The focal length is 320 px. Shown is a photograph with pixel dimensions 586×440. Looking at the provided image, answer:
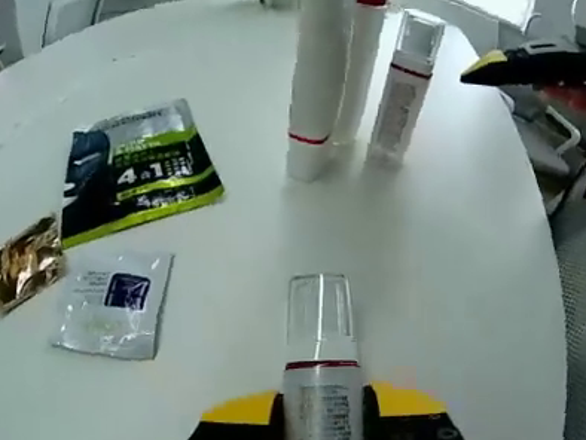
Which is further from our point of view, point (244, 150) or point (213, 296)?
point (244, 150)

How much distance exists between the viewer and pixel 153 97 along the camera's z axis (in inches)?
12.00

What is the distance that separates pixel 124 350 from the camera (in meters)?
0.127

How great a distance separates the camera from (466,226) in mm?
209

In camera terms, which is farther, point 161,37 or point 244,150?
point 161,37

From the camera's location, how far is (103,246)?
0.555ft

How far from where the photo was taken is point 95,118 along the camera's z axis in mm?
275

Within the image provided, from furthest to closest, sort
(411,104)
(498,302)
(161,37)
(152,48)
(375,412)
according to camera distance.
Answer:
(161,37) → (152,48) → (411,104) → (498,302) → (375,412)

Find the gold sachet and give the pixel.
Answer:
[24,260]

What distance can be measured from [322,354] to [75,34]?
1070 mm

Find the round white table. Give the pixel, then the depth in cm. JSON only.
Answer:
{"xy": [461, 262], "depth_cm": 18.6}

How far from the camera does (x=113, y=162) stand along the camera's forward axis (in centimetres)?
21.9

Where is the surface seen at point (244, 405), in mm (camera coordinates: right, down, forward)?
(-17, 60, 90)

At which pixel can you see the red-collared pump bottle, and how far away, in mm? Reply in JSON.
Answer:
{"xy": [366, 39], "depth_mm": 190}

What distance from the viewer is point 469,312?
16.0cm

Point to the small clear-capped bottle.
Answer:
[400, 69]

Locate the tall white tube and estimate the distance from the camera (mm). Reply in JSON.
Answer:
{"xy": [317, 46], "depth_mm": 153}

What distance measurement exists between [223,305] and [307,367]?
66mm

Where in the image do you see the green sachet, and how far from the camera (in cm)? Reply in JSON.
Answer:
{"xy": [139, 170], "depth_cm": 21.4}

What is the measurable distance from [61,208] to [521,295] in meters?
0.334

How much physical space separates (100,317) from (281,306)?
3.83 inches

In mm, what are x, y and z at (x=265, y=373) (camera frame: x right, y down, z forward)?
(-13, 70, 131)

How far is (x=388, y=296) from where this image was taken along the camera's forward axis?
16.4 centimetres
